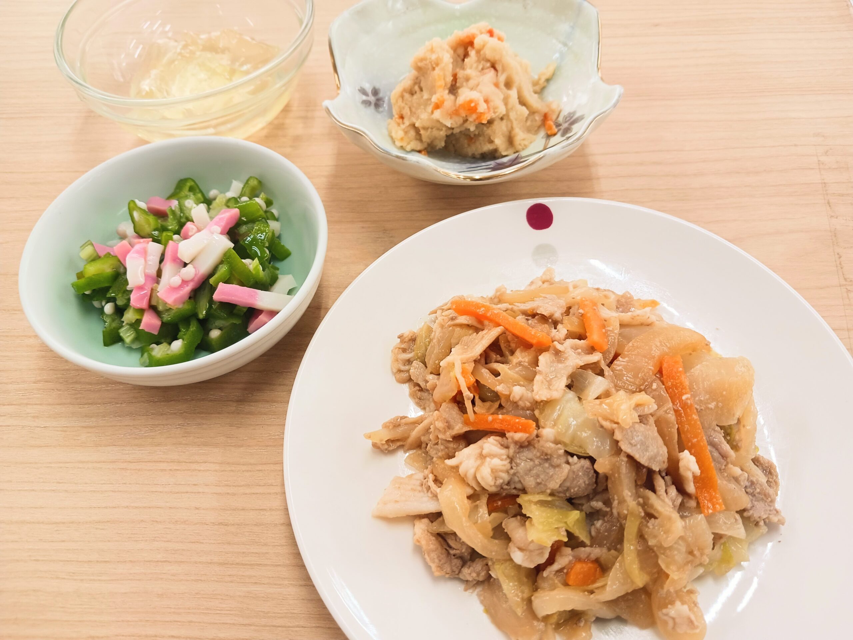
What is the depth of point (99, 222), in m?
0.27
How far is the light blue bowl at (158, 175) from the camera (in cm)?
29.5
